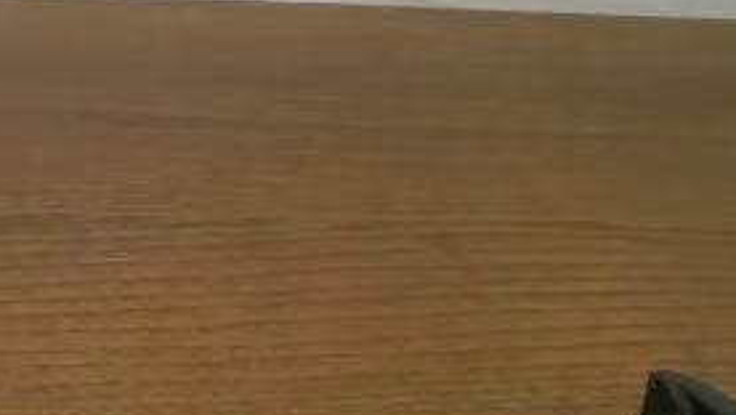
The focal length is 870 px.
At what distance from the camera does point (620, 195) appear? ~48.4 cm.
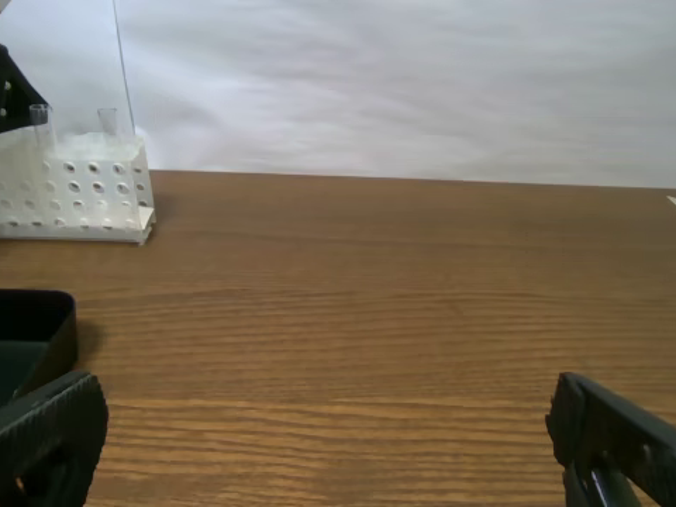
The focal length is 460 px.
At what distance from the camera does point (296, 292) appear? ~40.9 cm.
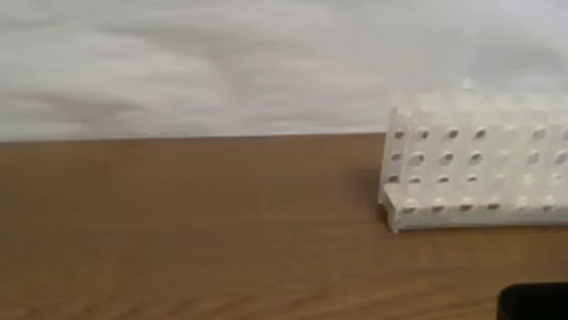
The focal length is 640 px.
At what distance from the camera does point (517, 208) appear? ~50.3 cm.
